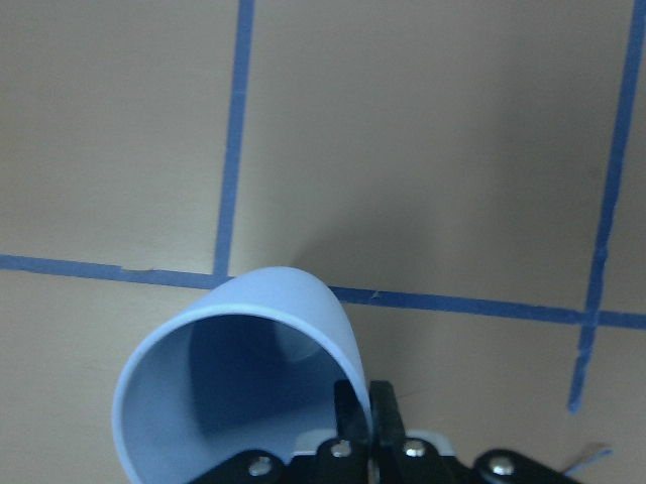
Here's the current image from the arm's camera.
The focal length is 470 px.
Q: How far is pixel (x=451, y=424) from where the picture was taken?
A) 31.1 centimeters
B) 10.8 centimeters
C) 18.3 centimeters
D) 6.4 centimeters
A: A
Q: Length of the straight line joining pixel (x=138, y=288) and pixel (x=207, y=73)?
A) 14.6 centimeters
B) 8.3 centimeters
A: A
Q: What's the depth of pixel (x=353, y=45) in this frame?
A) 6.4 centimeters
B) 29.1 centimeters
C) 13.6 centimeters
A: B
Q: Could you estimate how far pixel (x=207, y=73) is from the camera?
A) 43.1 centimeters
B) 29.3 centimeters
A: B
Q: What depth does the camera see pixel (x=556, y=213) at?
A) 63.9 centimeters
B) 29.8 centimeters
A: B
